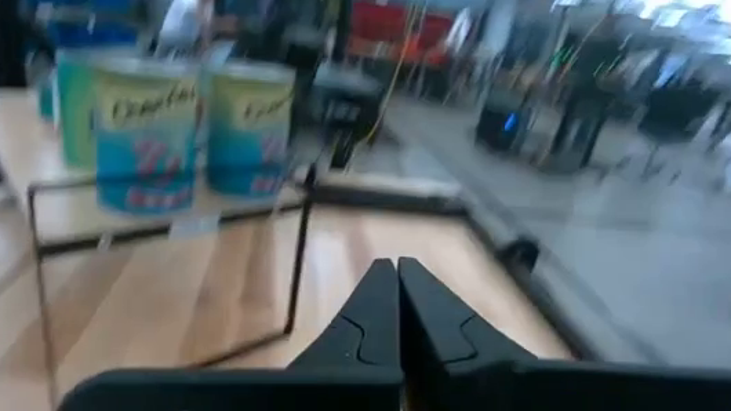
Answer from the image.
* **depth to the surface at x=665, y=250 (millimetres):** 3306
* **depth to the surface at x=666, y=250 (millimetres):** 3306
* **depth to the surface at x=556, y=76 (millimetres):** 4725
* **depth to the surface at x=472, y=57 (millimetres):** 4783
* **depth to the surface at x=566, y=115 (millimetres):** 4826
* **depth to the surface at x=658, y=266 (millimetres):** 3024
